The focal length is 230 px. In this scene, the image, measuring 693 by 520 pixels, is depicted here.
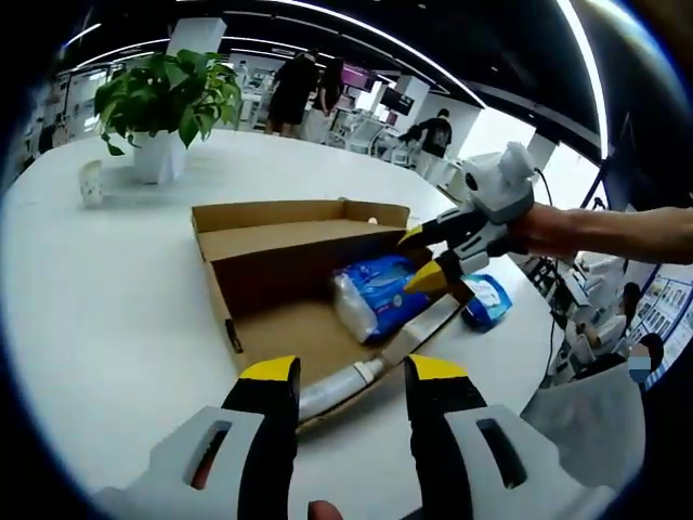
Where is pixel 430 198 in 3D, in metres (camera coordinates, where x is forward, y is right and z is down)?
(0.926, 0.325, -0.256)

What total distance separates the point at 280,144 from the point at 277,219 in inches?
23.81

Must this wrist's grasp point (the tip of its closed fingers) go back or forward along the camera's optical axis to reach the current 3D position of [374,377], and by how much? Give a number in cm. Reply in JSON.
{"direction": "forward", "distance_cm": 9.3}

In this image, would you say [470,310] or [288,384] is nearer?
[288,384]

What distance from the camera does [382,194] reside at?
71.9 centimetres

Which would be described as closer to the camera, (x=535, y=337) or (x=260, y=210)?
(x=260, y=210)

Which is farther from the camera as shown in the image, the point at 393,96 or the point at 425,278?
the point at 393,96

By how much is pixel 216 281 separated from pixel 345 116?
363.2cm

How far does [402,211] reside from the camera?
1.219 feet

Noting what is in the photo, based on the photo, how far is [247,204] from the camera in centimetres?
32.0

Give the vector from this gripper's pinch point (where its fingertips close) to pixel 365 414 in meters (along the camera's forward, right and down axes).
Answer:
(0.079, 0.014, 0.115)

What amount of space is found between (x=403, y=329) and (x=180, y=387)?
0.794ft

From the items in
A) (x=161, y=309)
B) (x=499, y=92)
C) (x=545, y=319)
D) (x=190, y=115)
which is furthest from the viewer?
(x=499, y=92)

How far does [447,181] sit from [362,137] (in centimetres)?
261.9

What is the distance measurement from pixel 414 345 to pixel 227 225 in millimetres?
300

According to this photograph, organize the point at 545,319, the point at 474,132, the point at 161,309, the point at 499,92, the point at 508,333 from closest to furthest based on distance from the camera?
the point at 161,309 → the point at 508,333 → the point at 545,319 → the point at 499,92 → the point at 474,132

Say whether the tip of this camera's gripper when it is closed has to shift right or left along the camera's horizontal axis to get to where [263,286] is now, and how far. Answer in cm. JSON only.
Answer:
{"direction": "left", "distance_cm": 9.8}

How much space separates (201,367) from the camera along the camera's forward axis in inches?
6.81

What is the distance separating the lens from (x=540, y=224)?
189 millimetres

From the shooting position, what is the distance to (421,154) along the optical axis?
11.663ft

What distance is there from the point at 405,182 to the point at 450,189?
4.007m

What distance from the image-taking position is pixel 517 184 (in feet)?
0.591

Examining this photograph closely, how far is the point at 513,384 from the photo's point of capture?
293mm

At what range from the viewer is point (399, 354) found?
0.797 ft

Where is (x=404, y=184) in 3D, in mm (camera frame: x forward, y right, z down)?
(927, 211, -314)

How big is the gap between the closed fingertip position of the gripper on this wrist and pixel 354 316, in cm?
14.8

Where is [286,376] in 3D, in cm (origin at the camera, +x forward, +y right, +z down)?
(8.4, -2.9, 4.9)
